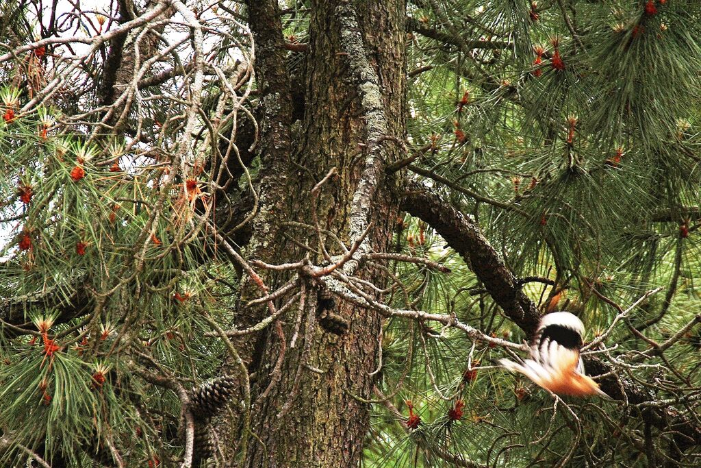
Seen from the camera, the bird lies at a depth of 1.8 metres.
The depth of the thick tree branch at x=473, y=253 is 2.5 metres.
